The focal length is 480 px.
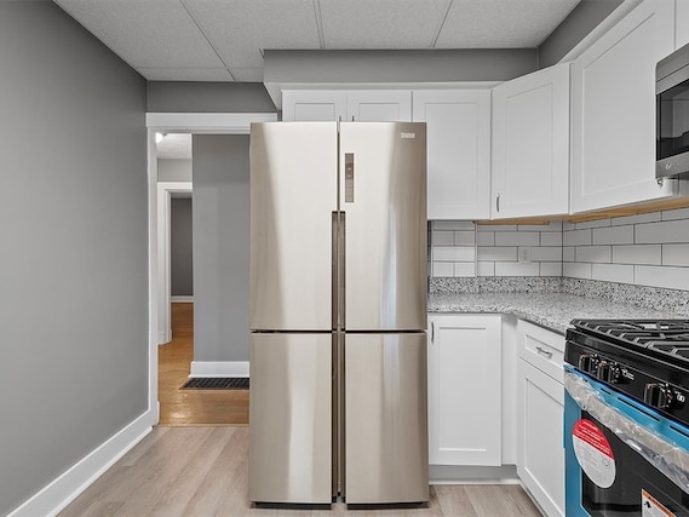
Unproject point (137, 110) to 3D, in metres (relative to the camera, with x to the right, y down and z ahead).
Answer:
(-1.34, -0.95, 3.10)

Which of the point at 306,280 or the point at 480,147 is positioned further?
the point at 480,147

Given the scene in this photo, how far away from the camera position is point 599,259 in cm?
254

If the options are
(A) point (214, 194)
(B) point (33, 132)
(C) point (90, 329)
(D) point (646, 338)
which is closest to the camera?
(D) point (646, 338)

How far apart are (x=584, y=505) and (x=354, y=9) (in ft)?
7.23

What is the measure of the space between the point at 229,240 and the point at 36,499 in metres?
2.68

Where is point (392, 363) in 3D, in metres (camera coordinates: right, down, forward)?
(0.22, 0.48, 2.19)

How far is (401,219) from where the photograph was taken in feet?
7.17

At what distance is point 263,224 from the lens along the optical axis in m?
2.19

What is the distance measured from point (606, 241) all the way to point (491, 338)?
804mm

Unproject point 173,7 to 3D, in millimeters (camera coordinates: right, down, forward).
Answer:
(-798, -1171, 2245)

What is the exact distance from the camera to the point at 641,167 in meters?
1.73

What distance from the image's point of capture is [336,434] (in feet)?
7.23

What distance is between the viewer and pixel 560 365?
6.06 ft

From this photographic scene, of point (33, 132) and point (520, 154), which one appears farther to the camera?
point (520, 154)

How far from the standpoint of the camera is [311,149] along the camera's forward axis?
2.17m

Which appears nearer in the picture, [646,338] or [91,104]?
[646,338]

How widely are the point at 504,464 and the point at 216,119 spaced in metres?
2.71

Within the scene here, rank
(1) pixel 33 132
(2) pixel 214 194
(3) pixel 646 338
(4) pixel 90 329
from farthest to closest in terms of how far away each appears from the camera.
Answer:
1. (2) pixel 214 194
2. (4) pixel 90 329
3. (1) pixel 33 132
4. (3) pixel 646 338

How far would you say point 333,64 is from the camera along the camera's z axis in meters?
2.72

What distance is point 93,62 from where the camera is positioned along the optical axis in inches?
101

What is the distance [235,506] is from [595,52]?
8.50 ft

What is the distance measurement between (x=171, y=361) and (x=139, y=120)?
2.91m
